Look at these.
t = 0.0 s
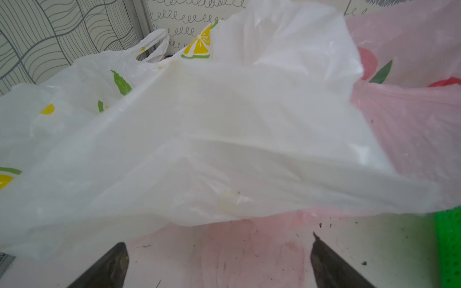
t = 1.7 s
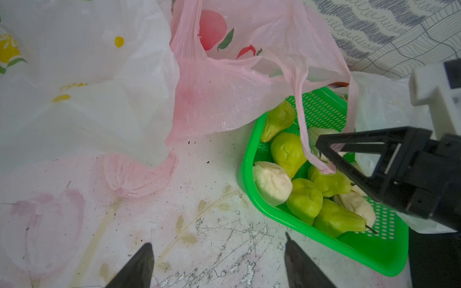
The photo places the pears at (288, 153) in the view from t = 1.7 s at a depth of 13.8 in.
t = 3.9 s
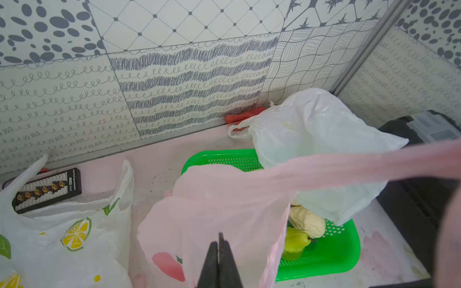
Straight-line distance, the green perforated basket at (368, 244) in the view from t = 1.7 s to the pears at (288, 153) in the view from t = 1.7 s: 10.4 in.
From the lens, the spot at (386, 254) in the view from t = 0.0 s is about 7.9 in away.
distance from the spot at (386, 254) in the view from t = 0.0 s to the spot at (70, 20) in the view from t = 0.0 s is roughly 19.2 in
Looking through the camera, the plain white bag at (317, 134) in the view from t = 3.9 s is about 18.1 in away.
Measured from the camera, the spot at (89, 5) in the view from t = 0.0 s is 11.4 in away.
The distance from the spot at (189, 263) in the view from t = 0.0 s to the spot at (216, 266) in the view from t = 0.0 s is 1.1 in.
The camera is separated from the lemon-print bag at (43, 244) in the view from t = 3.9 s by 13.4 in.
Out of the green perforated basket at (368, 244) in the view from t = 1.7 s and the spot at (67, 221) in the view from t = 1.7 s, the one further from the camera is the green perforated basket at (368, 244) in the view from t = 1.7 s.
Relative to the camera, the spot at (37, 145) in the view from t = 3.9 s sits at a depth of 17.4 in.
